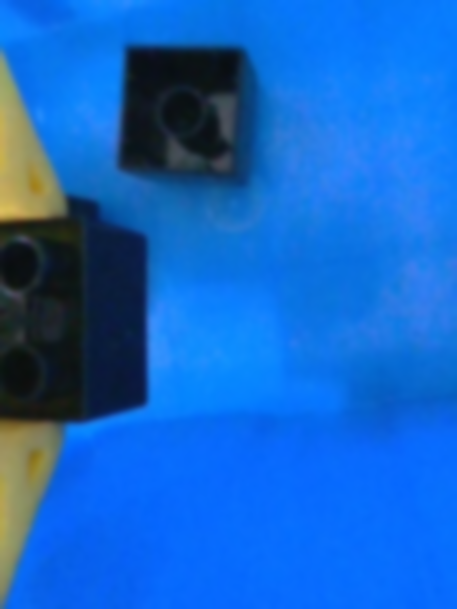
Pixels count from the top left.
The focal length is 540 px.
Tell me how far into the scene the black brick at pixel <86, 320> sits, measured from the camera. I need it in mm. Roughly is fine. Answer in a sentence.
From the look of it, the black brick at pixel <86, 320> is 82 millimeters from the camera.
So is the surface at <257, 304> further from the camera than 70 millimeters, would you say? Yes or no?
yes
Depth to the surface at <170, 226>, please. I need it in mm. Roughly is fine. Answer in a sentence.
From the viewpoint of this photo, the surface at <170, 226> is 163 millimeters away.
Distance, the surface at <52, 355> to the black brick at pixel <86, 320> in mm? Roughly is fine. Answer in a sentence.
Between the surface at <52, 355> and the black brick at pixel <86, 320>, the distance is 8 millimeters.
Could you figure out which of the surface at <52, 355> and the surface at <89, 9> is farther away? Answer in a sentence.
Depth comparison of the surface at <52, 355> and the surface at <89, 9>: the farther is the surface at <89, 9>.
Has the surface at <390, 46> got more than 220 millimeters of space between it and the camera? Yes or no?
no
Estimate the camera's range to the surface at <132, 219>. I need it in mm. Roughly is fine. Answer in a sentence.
In camera coordinates, the surface at <132, 219> has a depth of 166 millimeters.
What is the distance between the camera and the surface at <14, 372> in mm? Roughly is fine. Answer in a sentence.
From the viewpoint of this photo, the surface at <14, 372> is 83 millimeters away.
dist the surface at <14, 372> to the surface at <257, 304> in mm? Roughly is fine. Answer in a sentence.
Measured in 3D, the distance from the surface at <14, 372> to the surface at <257, 304> is 88 millimeters.
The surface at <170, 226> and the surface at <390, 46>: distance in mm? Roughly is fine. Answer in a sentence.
The estimated distance from the surface at <390, 46> to the surface at <170, 226> is 78 millimeters.
